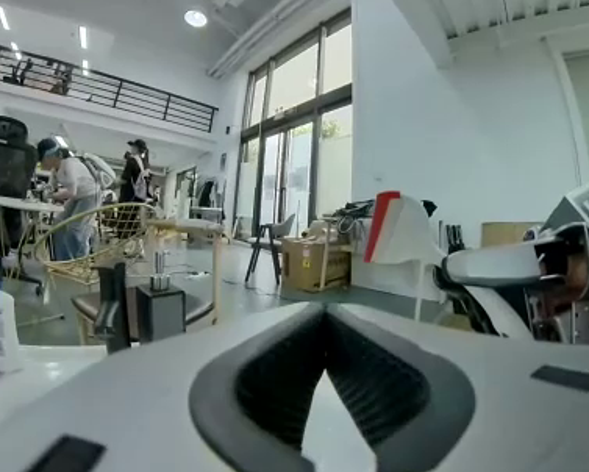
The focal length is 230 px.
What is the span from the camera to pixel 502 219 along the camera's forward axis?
1574 millimetres

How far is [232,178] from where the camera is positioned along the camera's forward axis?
17.337 feet

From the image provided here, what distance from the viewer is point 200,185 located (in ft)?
18.011

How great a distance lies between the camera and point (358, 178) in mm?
2646

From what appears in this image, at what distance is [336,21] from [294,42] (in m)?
1.182

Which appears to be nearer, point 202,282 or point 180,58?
point 202,282

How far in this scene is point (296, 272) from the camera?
2416mm

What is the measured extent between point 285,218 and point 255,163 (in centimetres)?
158.9

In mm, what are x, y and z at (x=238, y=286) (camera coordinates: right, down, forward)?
(-571, 525, 2439)

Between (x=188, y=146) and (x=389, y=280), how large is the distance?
5609 millimetres

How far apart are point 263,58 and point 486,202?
216.88 inches

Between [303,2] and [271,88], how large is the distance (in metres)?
1.960

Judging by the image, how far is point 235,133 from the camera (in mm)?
5186

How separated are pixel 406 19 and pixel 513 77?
116.1 cm

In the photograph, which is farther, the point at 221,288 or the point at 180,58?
the point at 180,58

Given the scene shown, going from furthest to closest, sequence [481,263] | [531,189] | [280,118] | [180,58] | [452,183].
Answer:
[180,58] → [280,118] → [452,183] → [531,189] → [481,263]

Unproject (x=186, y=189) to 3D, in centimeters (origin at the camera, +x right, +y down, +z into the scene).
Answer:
(-274.6, -107.6, 568.3)

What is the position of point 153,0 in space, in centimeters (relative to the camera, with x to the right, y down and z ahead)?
(-347.4, -502.6, 328.0)

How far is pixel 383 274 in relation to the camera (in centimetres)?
226.8

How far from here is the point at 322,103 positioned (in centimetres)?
332.0

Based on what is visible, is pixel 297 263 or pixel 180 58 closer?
pixel 297 263

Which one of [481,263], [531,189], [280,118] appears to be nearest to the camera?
[481,263]

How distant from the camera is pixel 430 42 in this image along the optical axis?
1435 mm
